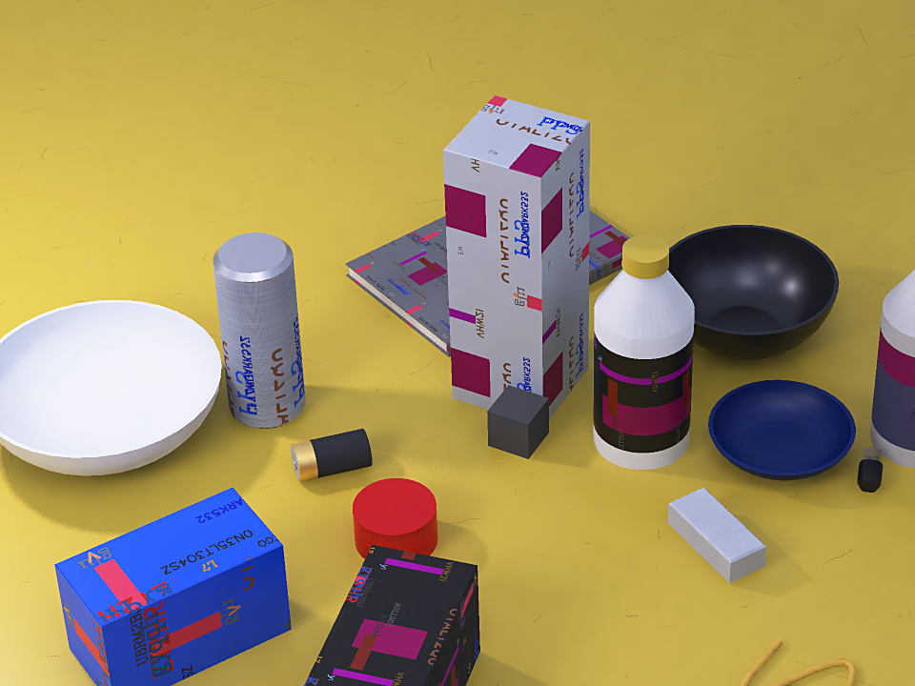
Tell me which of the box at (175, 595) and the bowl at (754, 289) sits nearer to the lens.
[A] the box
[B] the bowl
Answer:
[A] the box
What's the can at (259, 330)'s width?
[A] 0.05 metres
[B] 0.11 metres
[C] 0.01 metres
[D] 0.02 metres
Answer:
[A] 0.05 metres
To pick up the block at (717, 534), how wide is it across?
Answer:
0.03 metres
